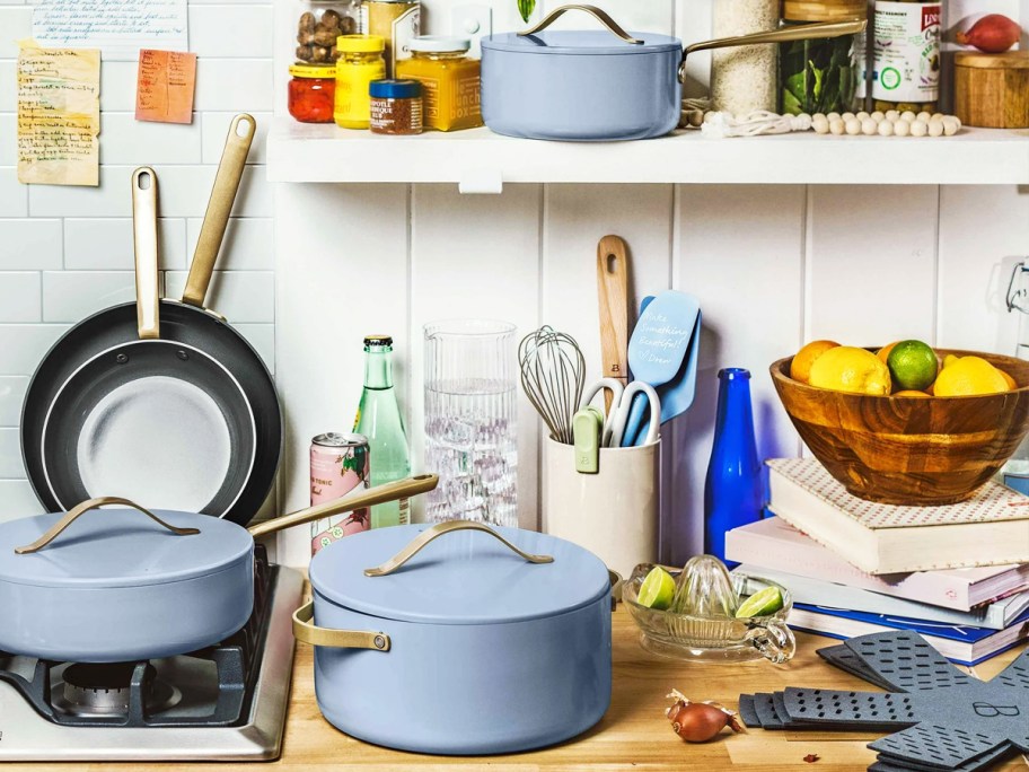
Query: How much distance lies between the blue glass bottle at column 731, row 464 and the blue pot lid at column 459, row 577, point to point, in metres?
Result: 0.464 m.
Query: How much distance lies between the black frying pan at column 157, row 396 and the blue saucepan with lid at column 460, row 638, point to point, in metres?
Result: 0.603 m.
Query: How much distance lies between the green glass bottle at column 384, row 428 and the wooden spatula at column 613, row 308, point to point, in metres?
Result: 0.277 m.
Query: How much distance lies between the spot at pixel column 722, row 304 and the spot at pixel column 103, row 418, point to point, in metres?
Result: 0.676 m.
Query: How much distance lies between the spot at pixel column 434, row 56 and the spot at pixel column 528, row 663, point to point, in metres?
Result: 0.620 m.
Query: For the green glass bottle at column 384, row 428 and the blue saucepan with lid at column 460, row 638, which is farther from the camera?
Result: The green glass bottle.
